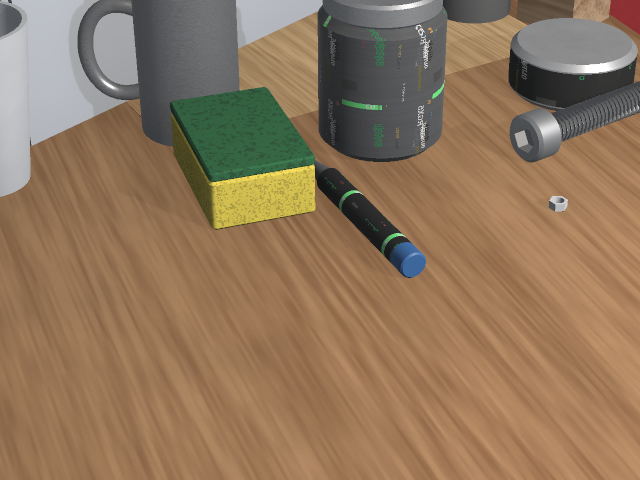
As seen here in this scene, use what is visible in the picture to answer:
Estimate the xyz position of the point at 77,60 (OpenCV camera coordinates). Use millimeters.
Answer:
(-156, -116, 877)

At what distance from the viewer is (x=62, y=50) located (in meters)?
0.86

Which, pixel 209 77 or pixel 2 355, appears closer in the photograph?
pixel 2 355

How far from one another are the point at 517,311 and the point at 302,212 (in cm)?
15.0

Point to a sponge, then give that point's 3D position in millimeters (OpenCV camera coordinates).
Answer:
[242,157], at (-44, -47, 779)

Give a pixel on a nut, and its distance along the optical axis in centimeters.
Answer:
(558, 203), 79.9 centimeters

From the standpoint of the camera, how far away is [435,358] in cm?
68.2

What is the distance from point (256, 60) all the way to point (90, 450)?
42.4 centimetres

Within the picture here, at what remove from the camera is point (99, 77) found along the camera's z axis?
2.860 ft

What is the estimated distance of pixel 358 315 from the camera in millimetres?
714

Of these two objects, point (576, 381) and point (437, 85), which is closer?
point (576, 381)

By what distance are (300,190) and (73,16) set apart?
19.8 cm

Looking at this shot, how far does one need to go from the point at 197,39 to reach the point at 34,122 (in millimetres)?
123

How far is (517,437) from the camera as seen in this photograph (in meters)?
0.63

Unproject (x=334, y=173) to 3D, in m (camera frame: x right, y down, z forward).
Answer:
(0.009, -0.040, 0.808)

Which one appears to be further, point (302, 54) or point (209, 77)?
point (302, 54)

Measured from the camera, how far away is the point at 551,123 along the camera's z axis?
2.743 ft

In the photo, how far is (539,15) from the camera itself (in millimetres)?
1021

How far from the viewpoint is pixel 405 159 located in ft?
2.81
